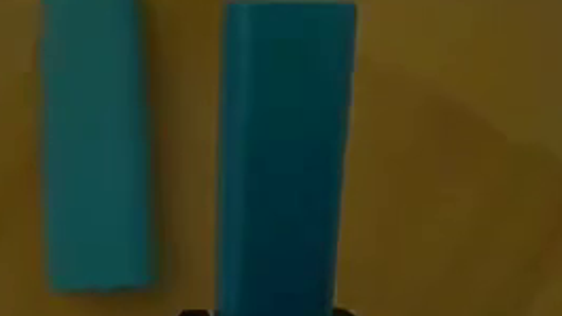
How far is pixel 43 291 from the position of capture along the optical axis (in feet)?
0.535

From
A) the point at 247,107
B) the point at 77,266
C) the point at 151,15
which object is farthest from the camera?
the point at 151,15

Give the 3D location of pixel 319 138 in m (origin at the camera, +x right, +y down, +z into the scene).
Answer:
(0.004, -0.002, 0.080)

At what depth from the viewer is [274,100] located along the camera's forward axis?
0.078 m

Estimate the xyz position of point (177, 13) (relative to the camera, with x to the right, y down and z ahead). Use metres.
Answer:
(-0.027, -0.036, 0.176)

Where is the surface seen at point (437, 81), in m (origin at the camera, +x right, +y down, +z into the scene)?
(0.035, -0.017, 0.163)

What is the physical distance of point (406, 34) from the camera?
6.57 inches

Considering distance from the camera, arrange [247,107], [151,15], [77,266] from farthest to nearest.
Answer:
[151,15], [77,266], [247,107]

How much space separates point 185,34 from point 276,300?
106mm

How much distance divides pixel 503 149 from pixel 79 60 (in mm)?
98

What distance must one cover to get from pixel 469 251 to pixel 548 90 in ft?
0.130

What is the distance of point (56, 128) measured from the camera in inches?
6.13

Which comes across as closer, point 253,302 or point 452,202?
point 253,302

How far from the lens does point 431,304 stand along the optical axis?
152mm

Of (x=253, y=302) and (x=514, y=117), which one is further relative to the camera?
(x=514, y=117)

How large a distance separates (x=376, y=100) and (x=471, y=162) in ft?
0.083

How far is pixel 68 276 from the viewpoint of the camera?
0.149 m

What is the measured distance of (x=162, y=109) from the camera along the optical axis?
0.560 feet

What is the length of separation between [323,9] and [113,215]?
8.7cm

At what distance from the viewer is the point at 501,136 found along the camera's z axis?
0.520ft

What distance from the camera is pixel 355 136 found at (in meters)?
0.163

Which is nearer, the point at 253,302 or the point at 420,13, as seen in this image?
the point at 253,302
